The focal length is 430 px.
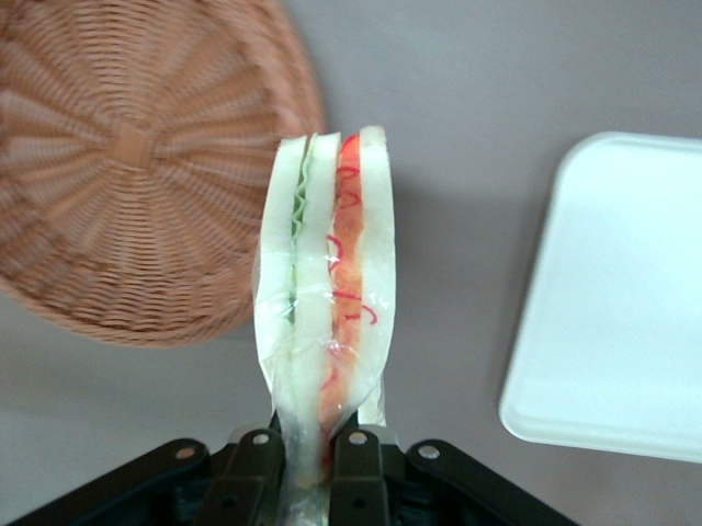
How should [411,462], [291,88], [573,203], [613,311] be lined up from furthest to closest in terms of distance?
[613,311] → [573,203] → [291,88] → [411,462]

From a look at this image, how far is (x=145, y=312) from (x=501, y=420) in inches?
12.50

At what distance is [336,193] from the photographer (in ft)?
0.53

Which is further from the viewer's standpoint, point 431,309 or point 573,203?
point 431,309

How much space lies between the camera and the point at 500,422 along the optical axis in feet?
1.28

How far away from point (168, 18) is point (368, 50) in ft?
0.45

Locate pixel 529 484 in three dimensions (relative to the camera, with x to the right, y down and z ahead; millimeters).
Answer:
(171, 212, 414)

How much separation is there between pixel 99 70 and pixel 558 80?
12.70 inches

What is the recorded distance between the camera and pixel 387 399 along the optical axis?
391mm

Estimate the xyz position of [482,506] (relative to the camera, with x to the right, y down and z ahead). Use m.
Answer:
(0.027, 0.050, 0.089)

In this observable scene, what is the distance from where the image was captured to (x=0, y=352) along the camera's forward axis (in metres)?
0.41

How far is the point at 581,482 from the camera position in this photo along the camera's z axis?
40.8 centimetres

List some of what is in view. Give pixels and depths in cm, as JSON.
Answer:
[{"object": "sandwich", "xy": [326, 285], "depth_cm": 14.3}, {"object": "reddish-brown wicker basket", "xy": [121, 176], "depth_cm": 32.6}, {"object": "cream tray", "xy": [620, 296], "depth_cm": 33.9}]

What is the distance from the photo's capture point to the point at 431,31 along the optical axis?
0.29 metres

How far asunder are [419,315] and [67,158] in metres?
0.30

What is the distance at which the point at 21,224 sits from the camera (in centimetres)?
33.6

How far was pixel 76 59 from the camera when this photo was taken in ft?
0.98

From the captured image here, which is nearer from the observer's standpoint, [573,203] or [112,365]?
[573,203]
